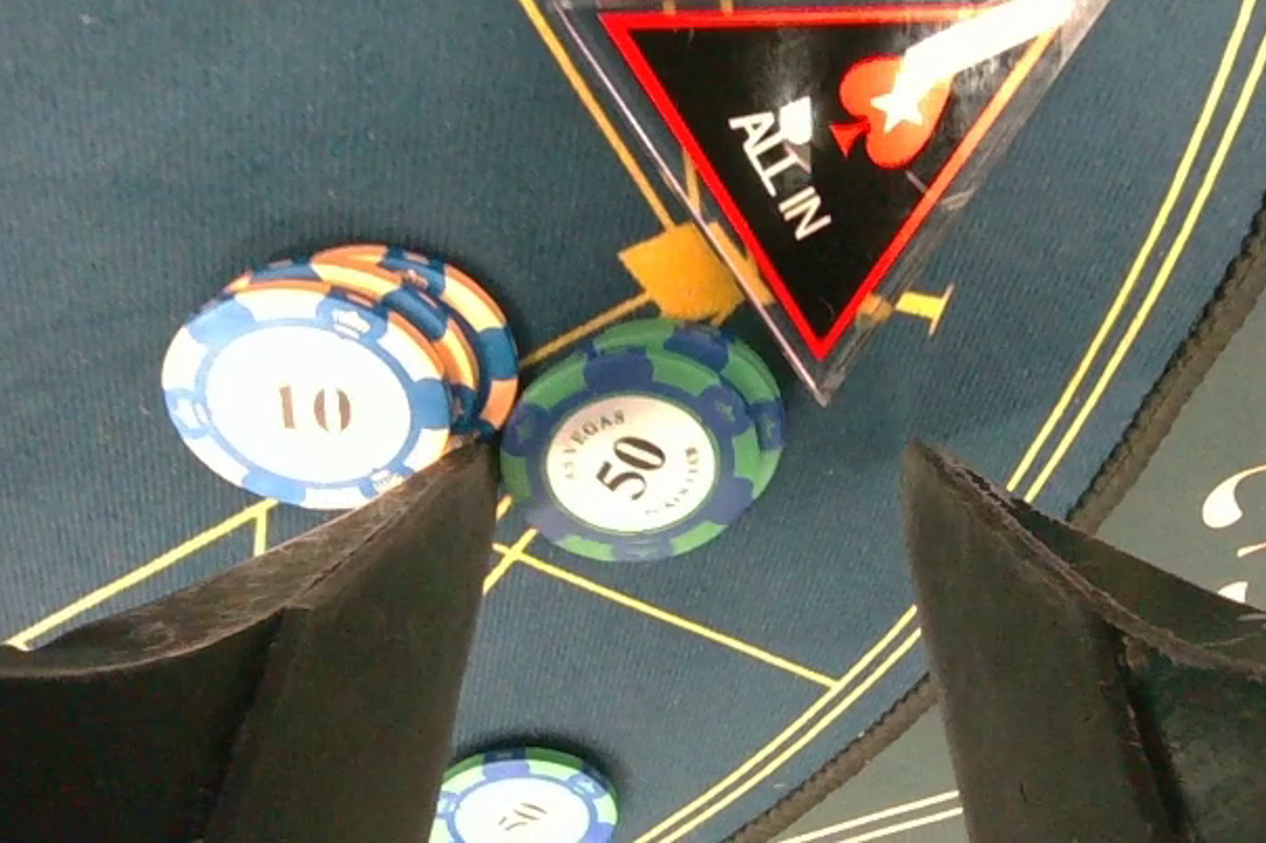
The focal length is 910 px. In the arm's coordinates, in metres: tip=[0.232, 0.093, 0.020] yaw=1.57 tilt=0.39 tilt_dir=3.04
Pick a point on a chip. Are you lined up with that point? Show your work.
Chip: pixel (302, 373)
Spot straight below the gripper: (687, 513)
Gap right in the image ≈ -0.055 m
Gap up in the image ≈ 0.029 m
Image right, in the arm's axes = (cos(yaw), sin(yaw)) = (cos(1.57), sin(1.57)) = (0.001, 1.000)
Image up, in the arm's axes = (-sin(yaw), cos(yaw)) = (-1.000, 0.001)
Move = gap right × image right + gap up × image up = -0.055 × (0.001, 1.000) + 0.029 × (-1.000, 0.001) = (-0.029, -0.055) m
Target = tip + move = (0.232, 0.093) + (-0.029, -0.055) = (0.203, 0.038) m
Distance to move = √((-0.029)² + (-0.055)²) = 0.062 m
Lined up (within 0.02 m)? 0.062 ≥ 0.02, so no
